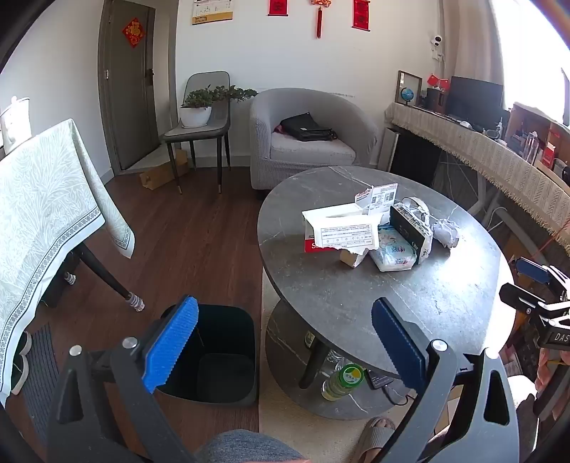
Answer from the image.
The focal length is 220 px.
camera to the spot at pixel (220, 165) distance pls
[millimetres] 1309 millimetres
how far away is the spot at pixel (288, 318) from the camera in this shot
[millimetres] 607 millimetres
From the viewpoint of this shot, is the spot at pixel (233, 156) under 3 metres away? yes
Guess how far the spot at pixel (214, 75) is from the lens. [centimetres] 124.2 centimetres
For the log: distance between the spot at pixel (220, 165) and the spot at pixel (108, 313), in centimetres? 106.9 centimetres
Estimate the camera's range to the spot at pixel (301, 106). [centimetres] 137.0 centimetres
